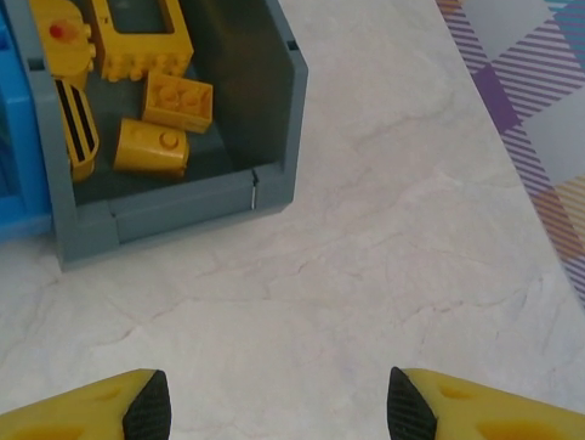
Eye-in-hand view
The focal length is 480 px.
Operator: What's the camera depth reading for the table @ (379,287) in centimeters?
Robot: 39.8 centimeters
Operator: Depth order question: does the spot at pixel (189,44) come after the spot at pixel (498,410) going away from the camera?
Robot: yes
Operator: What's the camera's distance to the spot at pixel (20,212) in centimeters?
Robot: 24.0 centimeters
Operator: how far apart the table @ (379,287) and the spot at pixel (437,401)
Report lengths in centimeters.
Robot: 32.9 centimeters
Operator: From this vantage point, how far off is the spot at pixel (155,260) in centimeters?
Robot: 32.1 centimeters
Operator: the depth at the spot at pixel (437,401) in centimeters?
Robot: 7.4 centimeters
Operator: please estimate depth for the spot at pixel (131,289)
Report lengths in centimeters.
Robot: 30.7 centimeters
